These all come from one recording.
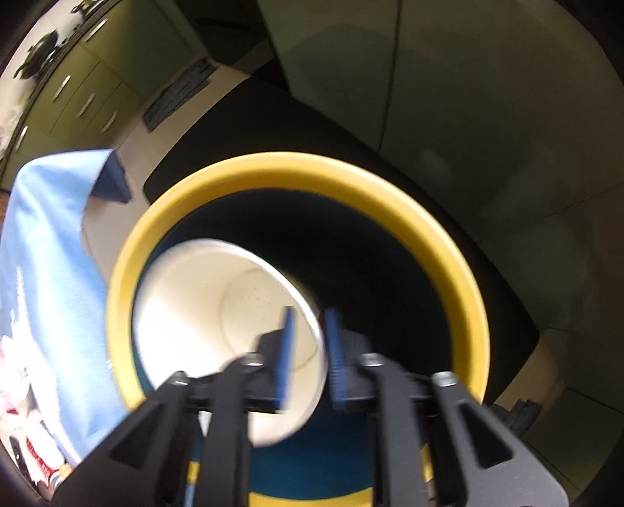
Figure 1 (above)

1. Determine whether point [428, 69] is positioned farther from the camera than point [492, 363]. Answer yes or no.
No.
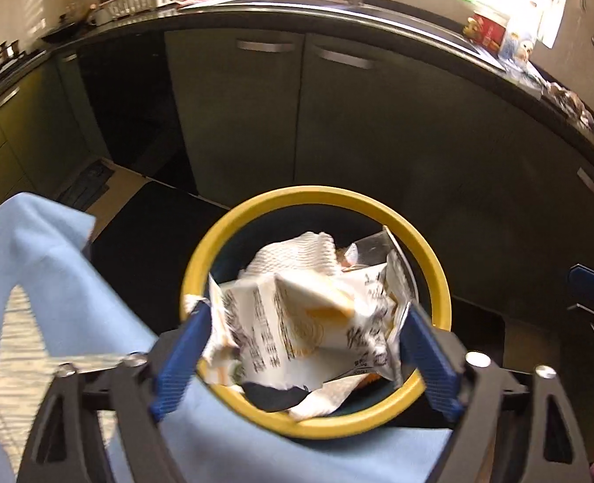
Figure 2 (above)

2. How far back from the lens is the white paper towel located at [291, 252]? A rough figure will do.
25 centimeters.
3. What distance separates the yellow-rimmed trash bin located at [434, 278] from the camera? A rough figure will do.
23 centimeters.
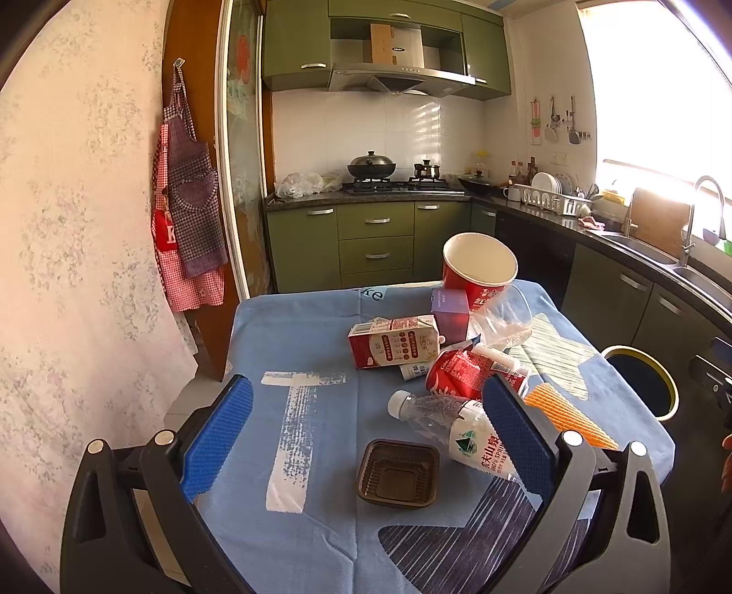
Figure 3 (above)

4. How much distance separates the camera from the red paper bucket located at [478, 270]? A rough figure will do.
46 centimeters.
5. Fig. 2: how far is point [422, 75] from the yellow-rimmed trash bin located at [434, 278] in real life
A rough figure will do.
38 centimeters.
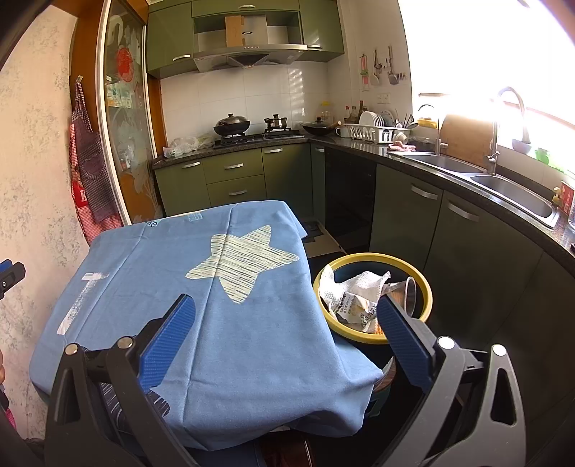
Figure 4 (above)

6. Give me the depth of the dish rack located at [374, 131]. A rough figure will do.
120 centimeters.
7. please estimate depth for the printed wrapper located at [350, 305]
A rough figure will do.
35 centimeters.
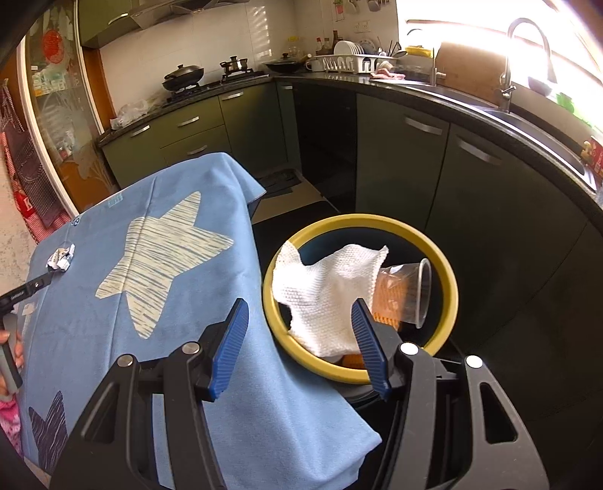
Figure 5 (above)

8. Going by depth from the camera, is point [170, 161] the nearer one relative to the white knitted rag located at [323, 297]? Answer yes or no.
No.
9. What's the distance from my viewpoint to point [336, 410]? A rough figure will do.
16 centimeters.
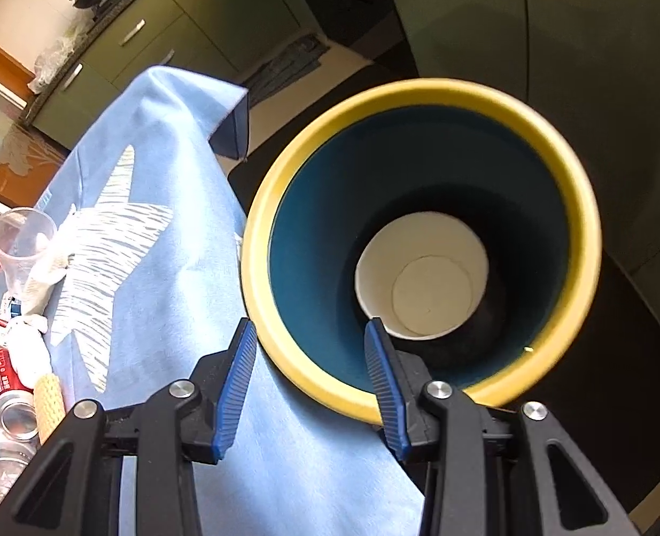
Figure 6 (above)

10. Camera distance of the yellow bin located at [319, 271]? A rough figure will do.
31 centimeters.
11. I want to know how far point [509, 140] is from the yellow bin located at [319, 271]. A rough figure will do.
20 centimeters.
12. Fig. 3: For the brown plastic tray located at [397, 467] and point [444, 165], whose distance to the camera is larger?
Point [444, 165].
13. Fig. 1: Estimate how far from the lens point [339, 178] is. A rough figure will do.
10 centimeters.
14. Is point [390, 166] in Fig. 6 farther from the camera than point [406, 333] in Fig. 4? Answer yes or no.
Yes.
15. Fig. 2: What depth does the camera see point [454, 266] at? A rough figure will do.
73 centimeters.
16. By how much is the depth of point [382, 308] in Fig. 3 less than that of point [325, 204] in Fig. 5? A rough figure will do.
91 centimeters.
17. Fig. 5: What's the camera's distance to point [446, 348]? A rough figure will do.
71 centimeters.
